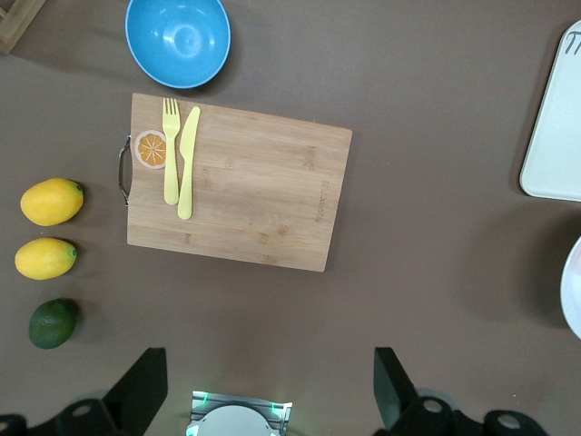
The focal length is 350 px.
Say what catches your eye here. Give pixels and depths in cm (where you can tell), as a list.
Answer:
- bear-print tray (556, 118): 55.5 cm
- plate (576, 289)

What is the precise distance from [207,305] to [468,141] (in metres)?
0.52

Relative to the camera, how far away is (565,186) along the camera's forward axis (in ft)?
1.92

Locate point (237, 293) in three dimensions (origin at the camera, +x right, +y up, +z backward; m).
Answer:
(-0.099, -0.127, -0.621)

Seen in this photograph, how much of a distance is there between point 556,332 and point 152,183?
785 mm

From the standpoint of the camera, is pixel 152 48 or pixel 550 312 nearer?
pixel 152 48

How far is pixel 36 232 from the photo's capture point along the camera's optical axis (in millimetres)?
577

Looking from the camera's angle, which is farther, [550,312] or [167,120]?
[550,312]

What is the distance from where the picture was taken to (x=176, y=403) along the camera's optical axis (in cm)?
68.5

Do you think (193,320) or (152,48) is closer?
(152,48)

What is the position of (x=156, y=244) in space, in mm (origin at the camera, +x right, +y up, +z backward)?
(-226, -38, -580)

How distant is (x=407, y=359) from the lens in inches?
26.49

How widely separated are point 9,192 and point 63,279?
0.16 m

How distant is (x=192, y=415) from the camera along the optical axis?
2.280 ft

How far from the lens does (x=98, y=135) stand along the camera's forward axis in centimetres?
53.9

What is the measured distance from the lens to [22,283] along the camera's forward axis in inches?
23.69

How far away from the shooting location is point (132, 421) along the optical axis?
119 millimetres

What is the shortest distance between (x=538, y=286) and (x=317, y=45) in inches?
22.63
